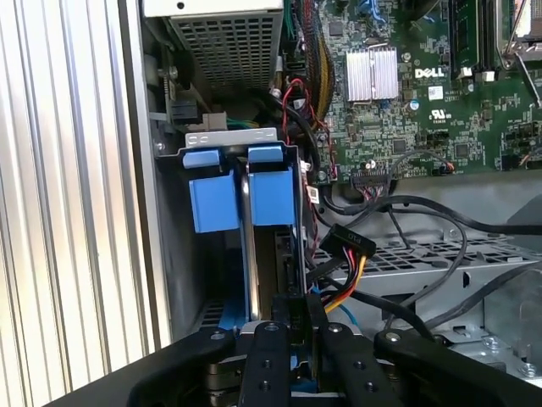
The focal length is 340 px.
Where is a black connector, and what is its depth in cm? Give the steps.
Position in the image: (340, 237)
Edges: (326, 235), (370, 257)
Apparent size = sqrt((370 - 326)^2 + (257 - 235)^2) = 49 px
Real size: about 2.4 cm
Depth = focal length * real size / apparent size = 340 * 2.4 / 49 = 16.7 cm
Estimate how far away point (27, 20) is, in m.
0.299
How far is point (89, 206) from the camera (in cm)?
31.6
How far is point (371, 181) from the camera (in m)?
0.297
